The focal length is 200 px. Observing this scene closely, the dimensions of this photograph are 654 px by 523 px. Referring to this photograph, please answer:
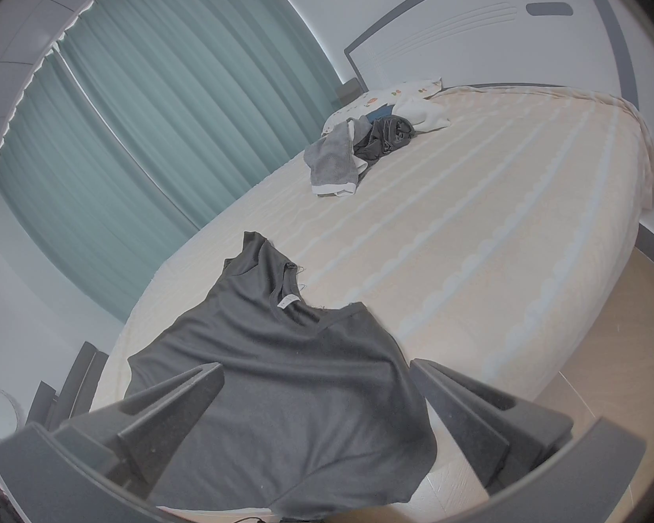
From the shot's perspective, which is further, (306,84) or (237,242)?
(306,84)

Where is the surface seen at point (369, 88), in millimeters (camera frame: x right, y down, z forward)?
(307, -1170, 1128)

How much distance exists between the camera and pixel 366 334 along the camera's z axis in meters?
0.17

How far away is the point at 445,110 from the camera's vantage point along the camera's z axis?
0.43m

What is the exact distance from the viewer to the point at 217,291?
0.42 m

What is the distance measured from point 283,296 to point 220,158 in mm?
1587

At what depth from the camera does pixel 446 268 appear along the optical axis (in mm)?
201

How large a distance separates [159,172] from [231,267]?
1553 millimetres

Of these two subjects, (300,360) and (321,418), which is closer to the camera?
(321,418)

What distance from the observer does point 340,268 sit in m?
0.29

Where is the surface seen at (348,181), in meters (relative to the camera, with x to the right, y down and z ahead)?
(0.049, -0.178, 0.440)

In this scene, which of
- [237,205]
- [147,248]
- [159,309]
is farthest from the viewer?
[147,248]

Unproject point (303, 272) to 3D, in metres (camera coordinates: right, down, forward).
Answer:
(-0.037, 0.017, 0.324)

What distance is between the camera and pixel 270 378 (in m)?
0.21

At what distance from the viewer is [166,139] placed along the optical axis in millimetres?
1142

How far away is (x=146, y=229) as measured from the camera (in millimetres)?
1405

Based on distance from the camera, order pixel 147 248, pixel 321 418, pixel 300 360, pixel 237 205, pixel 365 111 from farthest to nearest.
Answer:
1. pixel 147 248
2. pixel 237 205
3. pixel 365 111
4. pixel 300 360
5. pixel 321 418

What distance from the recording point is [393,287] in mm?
222

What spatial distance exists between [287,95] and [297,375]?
184.0 cm

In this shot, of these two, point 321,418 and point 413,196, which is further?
point 413,196

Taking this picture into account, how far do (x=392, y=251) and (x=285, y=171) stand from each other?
0.95m

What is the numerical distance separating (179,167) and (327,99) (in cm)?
133.1

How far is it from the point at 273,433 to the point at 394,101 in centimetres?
100.8
